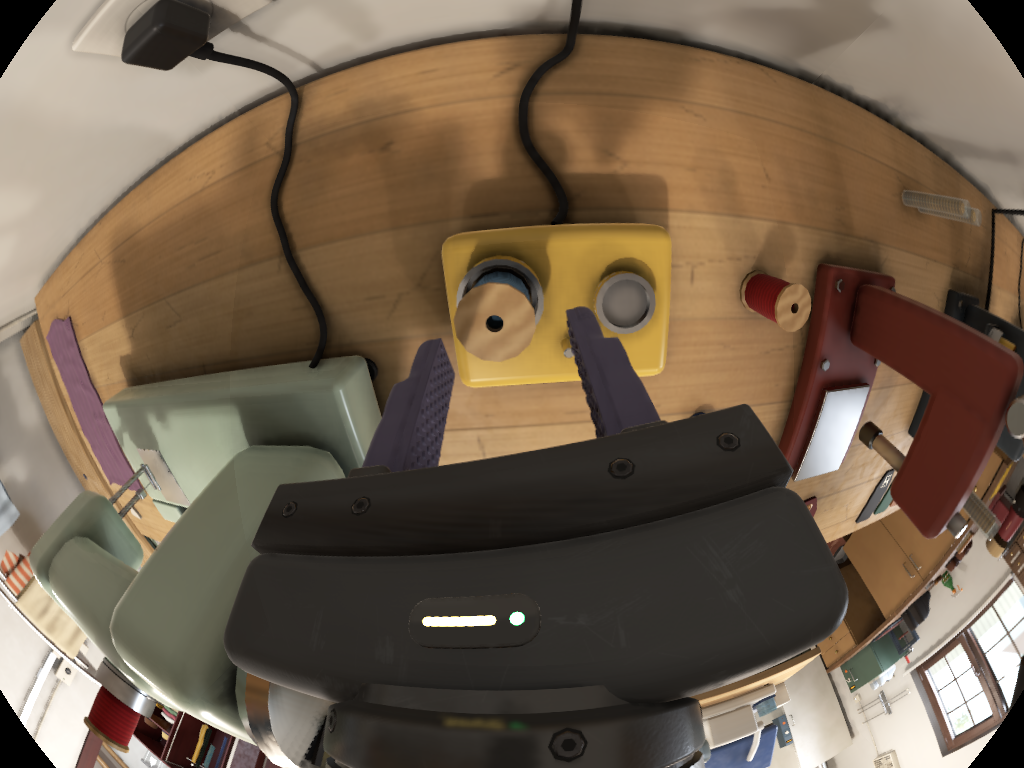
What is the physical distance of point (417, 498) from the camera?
64mm

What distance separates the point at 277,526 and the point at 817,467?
17.88 inches

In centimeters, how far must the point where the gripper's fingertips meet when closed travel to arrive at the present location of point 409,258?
13.7

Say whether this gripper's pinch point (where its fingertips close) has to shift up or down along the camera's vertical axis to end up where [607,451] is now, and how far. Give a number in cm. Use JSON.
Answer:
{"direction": "down", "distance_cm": 3.0}

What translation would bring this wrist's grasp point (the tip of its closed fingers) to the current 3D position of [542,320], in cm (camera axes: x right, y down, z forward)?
(2.0, -2.0, 5.8)

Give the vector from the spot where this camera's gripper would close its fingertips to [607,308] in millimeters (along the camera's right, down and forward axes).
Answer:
(57, -26, 49)

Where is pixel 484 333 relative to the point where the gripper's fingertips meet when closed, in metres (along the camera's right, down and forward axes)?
(-0.010, -0.005, 0.004)

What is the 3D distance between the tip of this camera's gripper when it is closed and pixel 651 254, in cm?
10.8

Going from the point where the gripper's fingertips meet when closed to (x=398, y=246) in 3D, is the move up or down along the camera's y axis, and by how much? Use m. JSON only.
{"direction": "up", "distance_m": 0.082}

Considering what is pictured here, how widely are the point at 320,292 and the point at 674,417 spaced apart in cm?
31.7

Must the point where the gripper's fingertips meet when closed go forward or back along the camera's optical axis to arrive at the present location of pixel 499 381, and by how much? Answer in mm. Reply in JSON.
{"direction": "forward", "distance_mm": 78}

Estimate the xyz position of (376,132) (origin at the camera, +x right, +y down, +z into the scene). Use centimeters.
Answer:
(-9.6, -17.8, 19.9)

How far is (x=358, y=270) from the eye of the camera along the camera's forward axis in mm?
245

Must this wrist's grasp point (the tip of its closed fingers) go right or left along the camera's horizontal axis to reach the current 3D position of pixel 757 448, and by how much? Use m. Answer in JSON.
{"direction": "right", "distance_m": 0.045}

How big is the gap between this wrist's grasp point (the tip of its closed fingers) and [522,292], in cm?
2.8

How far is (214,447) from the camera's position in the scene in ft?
0.83

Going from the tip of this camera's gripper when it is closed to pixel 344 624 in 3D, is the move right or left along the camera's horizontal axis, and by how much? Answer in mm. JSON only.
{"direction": "left", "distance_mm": 24}

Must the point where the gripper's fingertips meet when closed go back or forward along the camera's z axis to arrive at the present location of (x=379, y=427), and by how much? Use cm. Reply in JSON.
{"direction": "back", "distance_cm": 4.5}

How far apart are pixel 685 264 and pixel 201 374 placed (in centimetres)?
47.6

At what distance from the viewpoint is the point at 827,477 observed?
33.6cm
